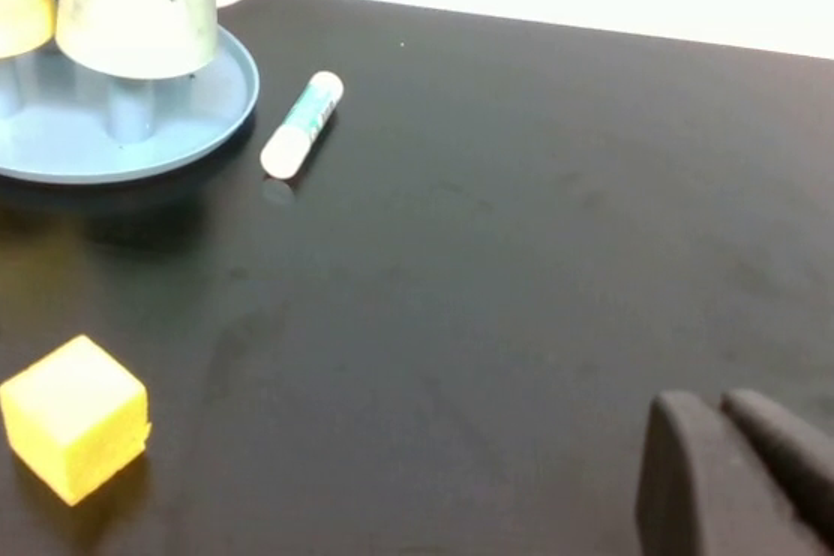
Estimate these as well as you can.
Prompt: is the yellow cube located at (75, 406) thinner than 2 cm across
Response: No

